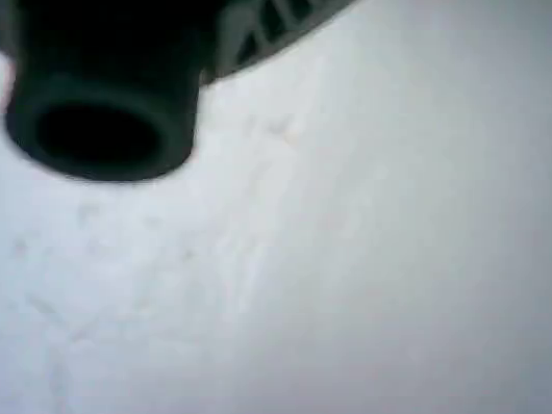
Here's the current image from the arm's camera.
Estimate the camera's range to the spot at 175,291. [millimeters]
231 millimeters
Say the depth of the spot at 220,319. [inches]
9.2 inches
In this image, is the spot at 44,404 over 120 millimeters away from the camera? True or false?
True
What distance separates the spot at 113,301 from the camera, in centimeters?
23.4 centimeters
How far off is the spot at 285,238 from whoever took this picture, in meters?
0.225 meters
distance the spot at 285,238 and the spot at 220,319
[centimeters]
5.2 centimeters
